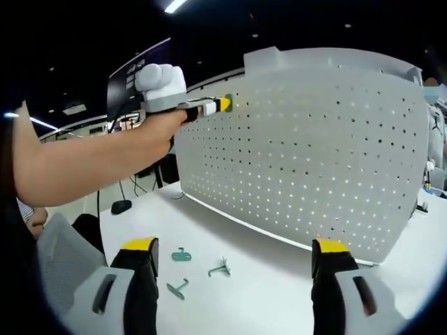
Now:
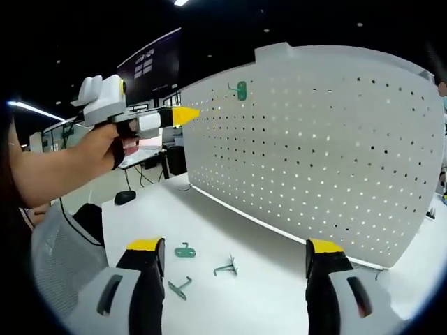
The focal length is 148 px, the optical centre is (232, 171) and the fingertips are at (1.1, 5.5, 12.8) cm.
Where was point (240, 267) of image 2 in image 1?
[232, 268]
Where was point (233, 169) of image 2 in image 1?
[223, 177]
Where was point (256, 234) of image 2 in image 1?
[247, 237]
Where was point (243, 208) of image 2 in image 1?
[233, 213]
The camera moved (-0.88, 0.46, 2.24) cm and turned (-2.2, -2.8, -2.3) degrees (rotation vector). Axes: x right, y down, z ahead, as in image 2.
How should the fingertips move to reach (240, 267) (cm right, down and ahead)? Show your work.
Same point in image 1: (232, 268)
Lens distortion: too large to triangulate
Depth by eye ≈ 23.6 cm
Right of the camera ≈ 1.4 cm
Down from the camera ≈ 18.2 cm
Offset = (right, down, depth) − fingertips = (1.4, 18.2, 23.6) − (1.1, 5.5, 12.8) = (0.3, 12.7, 10.8) cm
Between the fingers? no
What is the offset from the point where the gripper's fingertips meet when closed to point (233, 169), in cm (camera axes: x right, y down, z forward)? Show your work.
Same point in image 1: (223, 177)
Lens distortion: small
With the camera's turn undone = (223, 177) rotated by (2.2, 2.8, 2.3) degrees = (230, 171)
Shift in x = 230 − 233 = -3 px, too small to triangulate
Depth by eye ≈ 37.5 cm
Right of the camera ≈ 0.3 cm
Down from the camera ≈ -0.3 cm
Offset = (right, down, depth) − fingertips = (0.3, -0.3, 37.5) − (1.1, 5.5, 12.8) = (-0.8, -5.8, 24.7) cm
Between the fingers? no
